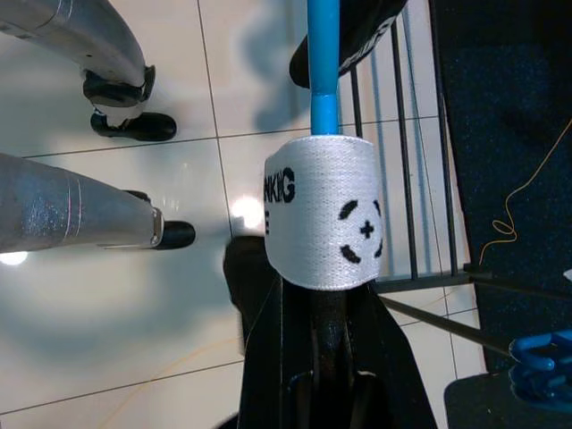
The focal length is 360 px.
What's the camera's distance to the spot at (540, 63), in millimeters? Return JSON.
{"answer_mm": 1025}

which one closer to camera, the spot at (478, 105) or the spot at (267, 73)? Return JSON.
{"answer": "spot at (267, 73)"}

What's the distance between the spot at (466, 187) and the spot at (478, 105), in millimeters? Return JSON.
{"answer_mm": 232}

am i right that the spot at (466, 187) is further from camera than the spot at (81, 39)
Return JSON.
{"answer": true}

